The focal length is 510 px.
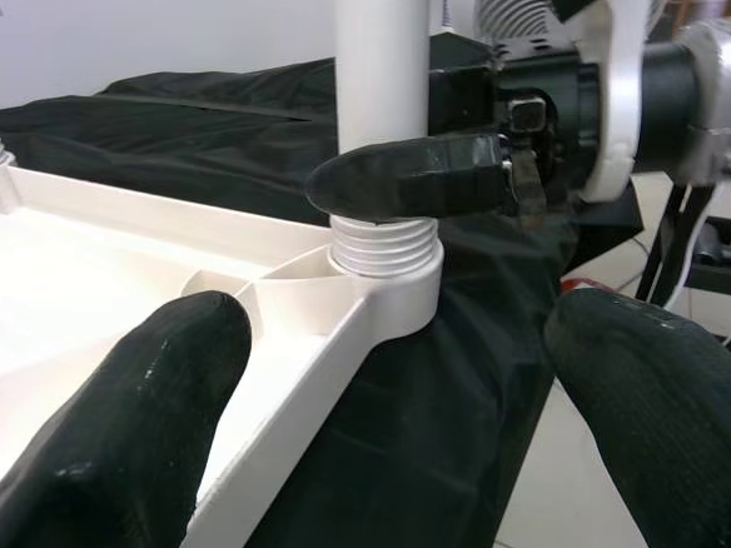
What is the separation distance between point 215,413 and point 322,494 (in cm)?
12.0

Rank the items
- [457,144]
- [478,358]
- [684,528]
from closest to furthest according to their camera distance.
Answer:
[684,528]
[457,144]
[478,358]

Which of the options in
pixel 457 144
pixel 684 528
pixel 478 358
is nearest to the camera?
pixel 684 528

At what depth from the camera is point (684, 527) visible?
0.065 metres

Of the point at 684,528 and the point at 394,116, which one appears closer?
the point at 684,528

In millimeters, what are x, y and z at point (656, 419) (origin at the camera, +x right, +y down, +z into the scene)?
(40, 20, 70)

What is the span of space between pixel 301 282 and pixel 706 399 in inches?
7.41

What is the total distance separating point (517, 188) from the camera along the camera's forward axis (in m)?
0.168

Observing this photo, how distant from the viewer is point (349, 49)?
0.186m

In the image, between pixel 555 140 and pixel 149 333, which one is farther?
pixel 555 140

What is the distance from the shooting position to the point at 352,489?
18.6 centimetres

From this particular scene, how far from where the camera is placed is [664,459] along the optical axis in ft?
0.222

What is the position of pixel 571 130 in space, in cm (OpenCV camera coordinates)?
(6.7, -4.7, 16.8)

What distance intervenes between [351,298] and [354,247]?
0.027m

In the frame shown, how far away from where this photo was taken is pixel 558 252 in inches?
12.31

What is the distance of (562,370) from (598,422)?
0.014 meters

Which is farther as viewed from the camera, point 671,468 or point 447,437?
point 447,437

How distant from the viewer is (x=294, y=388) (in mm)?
183

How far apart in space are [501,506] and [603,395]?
5.02 inches

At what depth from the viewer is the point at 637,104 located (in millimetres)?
162

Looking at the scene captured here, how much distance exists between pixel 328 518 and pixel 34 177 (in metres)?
0.295

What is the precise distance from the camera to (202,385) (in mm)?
75

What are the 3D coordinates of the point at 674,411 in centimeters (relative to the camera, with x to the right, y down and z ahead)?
(4.1, 1.8, 6.7)
